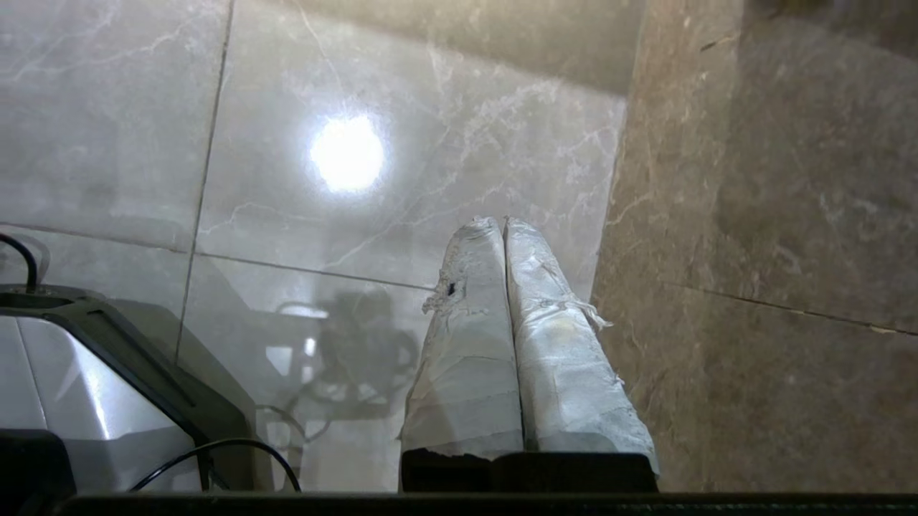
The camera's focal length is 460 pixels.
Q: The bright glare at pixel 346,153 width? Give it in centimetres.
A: roughly 9.1cm
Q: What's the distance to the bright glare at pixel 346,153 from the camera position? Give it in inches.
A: roughly 24.3in
